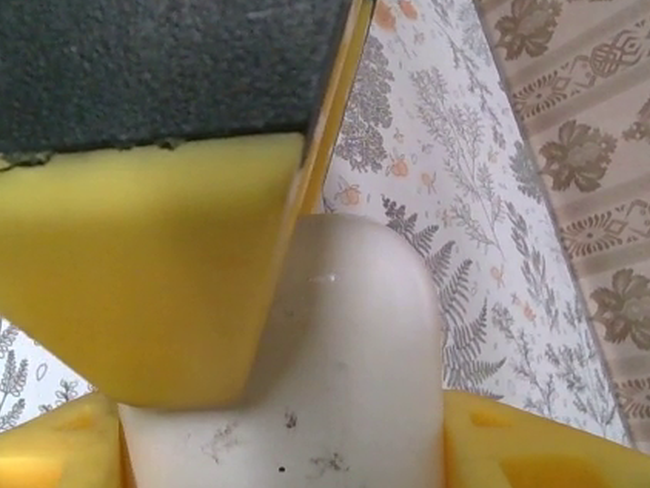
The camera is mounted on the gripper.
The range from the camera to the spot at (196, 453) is 7.2 cm.
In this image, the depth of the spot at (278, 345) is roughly 7.2 cm.
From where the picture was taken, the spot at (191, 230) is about 5.4 cm away.
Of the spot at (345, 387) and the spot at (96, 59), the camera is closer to the spot at (96, 59).
